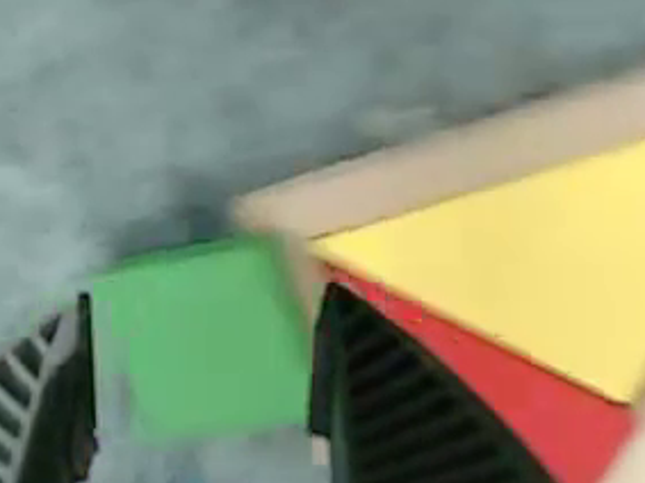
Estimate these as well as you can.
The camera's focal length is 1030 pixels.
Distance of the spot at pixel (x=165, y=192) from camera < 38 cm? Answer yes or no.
yes
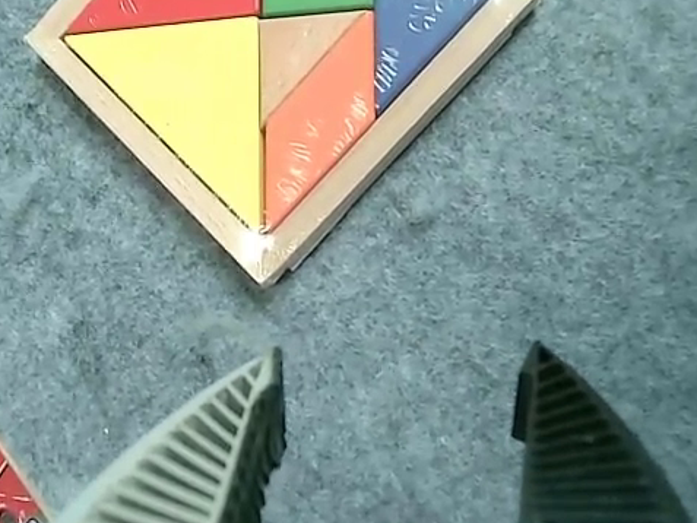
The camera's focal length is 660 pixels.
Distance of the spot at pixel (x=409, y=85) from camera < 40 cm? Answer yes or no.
yes
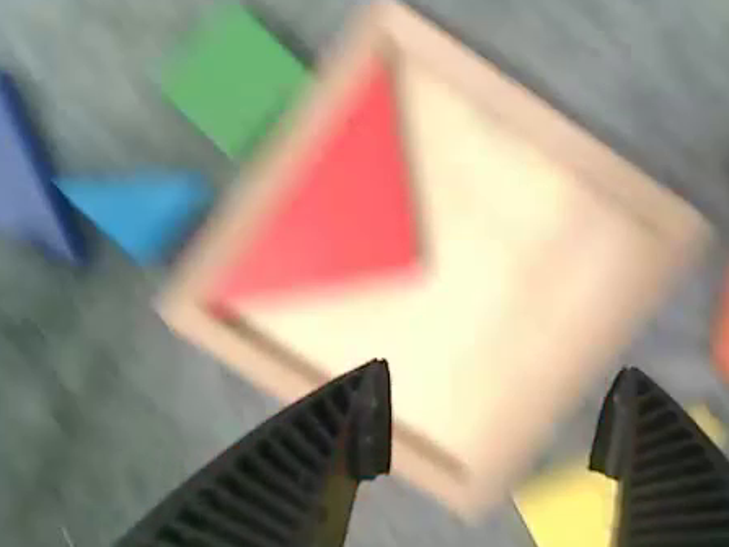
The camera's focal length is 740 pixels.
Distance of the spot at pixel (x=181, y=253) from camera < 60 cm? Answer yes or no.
yes
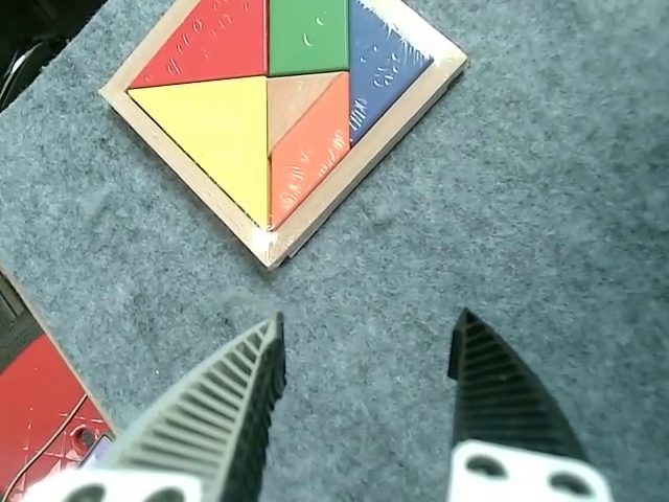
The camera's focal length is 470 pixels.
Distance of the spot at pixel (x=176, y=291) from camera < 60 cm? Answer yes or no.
yes
